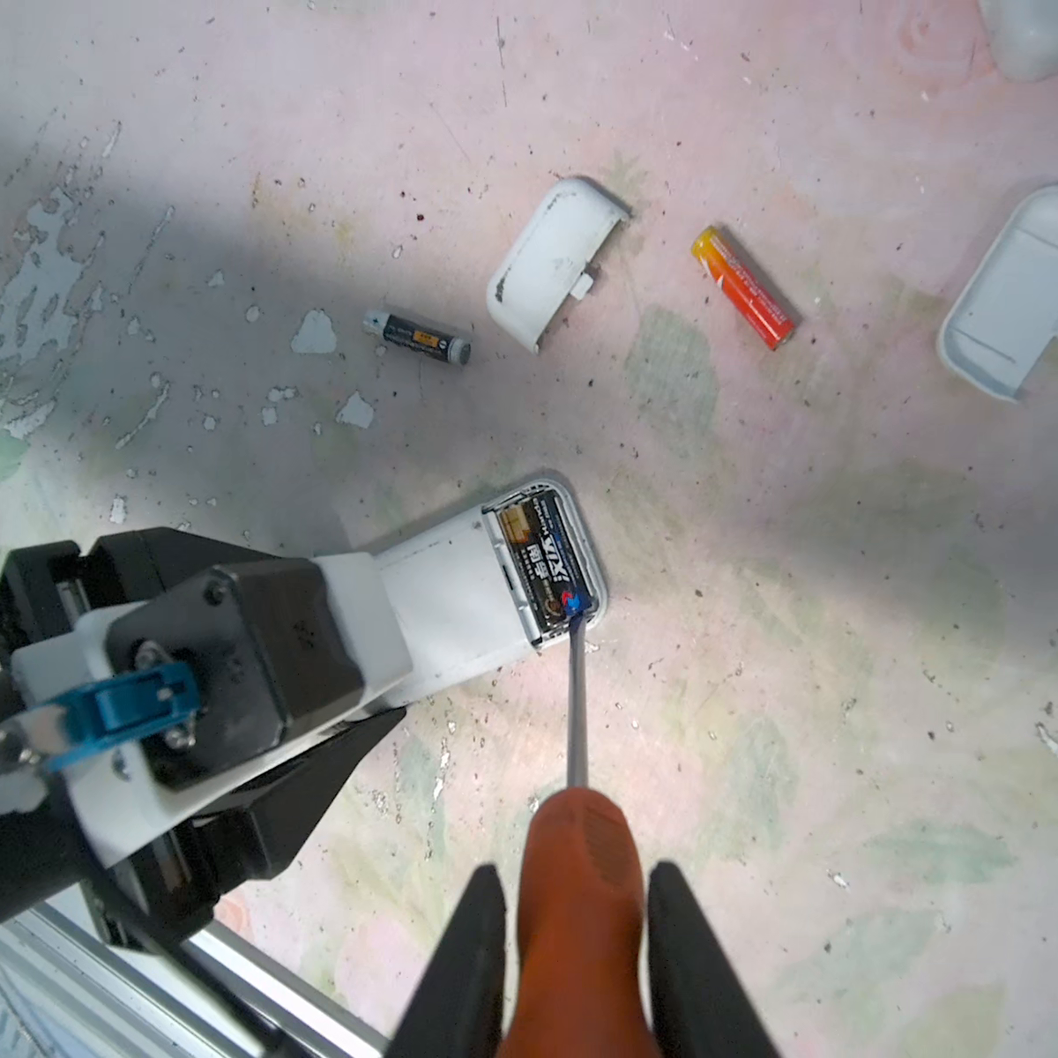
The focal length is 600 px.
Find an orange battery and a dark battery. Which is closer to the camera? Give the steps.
Orange battery: pixel (741, 287), depth ≈ 19.5 cm
Dark battery: pixel (418, 338), depth ≈ 22.5 cm
Compare the depths: 19.5 < 22.5
Closer: orange battery
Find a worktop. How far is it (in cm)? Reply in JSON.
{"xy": [898, 642], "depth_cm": 19.8}
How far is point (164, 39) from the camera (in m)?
0.26
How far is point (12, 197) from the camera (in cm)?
28.2
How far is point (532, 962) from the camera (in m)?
0.07
